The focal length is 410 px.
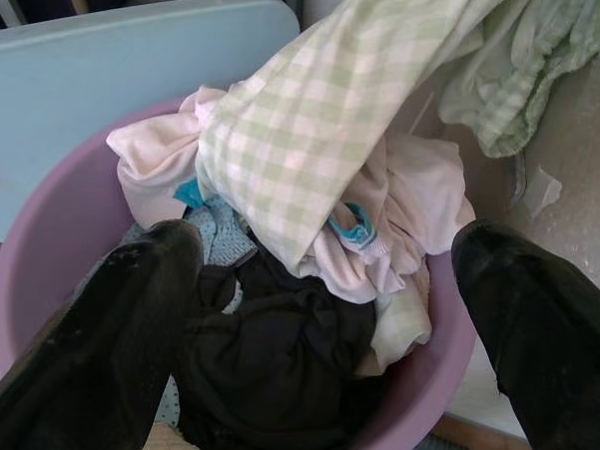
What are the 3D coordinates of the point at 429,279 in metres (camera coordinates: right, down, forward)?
(0.100, 0.043, 0.311)

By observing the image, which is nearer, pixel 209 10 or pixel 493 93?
pixel 493 93

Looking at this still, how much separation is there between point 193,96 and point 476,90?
8.50 inches

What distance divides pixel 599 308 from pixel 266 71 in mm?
241

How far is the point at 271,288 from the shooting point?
1.050 ft

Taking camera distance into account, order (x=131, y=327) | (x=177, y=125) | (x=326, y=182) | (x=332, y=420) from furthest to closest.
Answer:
(x=177, y=125) > (x=332, y=420) > (x=326, y=182) > (x=131, y=327)

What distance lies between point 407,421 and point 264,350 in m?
0.102

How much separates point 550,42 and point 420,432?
0.248 metres

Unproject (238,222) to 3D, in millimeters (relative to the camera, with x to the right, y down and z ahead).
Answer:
(-53, -3, 345)

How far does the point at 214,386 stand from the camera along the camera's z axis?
0.861 feet

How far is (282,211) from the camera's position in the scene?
23.5 centimetres

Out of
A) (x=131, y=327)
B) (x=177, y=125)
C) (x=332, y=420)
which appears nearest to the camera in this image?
(x=131, y=327)

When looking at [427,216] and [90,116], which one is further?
[90,116]

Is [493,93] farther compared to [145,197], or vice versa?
[145,197]

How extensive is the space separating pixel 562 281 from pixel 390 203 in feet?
0.765

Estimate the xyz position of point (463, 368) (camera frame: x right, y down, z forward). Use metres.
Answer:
(0.102, 0.089, 0.249)

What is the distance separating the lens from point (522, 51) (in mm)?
255

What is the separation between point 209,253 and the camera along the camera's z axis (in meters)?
0.347

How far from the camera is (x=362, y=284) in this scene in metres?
0.261

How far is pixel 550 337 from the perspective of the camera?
0.066 meters

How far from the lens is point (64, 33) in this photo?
0.990ft

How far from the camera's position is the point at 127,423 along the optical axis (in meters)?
0.066

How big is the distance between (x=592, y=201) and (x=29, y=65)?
0.411 m
